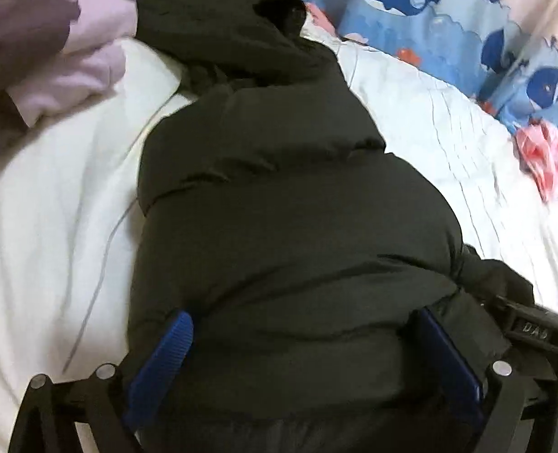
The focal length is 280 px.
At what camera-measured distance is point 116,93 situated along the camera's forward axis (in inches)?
9.51

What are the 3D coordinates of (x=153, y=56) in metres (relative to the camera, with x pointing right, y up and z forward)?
(-0.182, 0.240, 0.314)

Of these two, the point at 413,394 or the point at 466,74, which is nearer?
the point at 413,394

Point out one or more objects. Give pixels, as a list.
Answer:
- white bed sheet (44, 222)
- black puffer jacket (284, 222)
- pink cloth (549, 158)

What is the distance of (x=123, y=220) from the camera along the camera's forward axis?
0.217 meters

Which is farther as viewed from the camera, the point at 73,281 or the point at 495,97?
the point at 495,97

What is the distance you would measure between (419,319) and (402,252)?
0.105ft

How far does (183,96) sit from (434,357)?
17.77 inches

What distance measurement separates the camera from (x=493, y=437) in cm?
3.5

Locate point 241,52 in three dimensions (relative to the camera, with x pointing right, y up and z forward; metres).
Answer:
(-0.063, 0.267, 0.368)

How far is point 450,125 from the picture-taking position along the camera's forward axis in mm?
637

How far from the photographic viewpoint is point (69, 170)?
18.3 cm

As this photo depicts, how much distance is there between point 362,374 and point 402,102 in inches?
28.33

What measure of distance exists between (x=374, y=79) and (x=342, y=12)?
385 mm

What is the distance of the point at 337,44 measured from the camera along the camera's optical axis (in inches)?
29.25

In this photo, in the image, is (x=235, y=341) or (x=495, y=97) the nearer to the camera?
(x=235, y=341)

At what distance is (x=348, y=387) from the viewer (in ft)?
0.292

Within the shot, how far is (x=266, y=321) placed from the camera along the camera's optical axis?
0.107 metres
